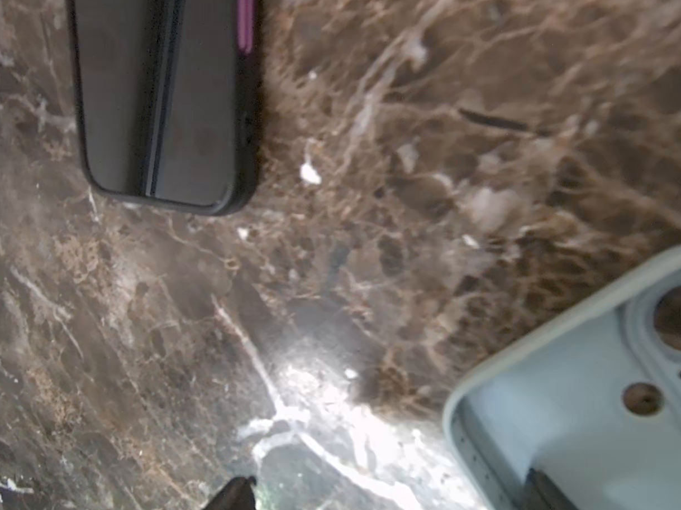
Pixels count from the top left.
### Is the distance from the camera to the spot at pixel (x=437, y=320) greater than the distance to the spot at pixel (x=166, y=23)?
[a] No
[b] Yes
a

### Is the distance from the camera to the light blue phone case at (x=665, y=459) greater than the distance to the spot at pixel (x=270, y=68)?
[a] Yes
[b] No
b

### Is the distance from the camera to the spot at pixel (x=668, y=32) greater than the distance to the spot at pixel (x=233, y=40)?
[a] No
[b] Yes
a

### What distance is the spot at pixel (x=585, y=307) from the camera at?
[a] 3.0 inches
[b] 1.8 inches
a

### distance camera the spot at pixel (x=620, y=319)
[a] 8.0 inches
[b] 2.9 inches
[c] 4.8 inches
b

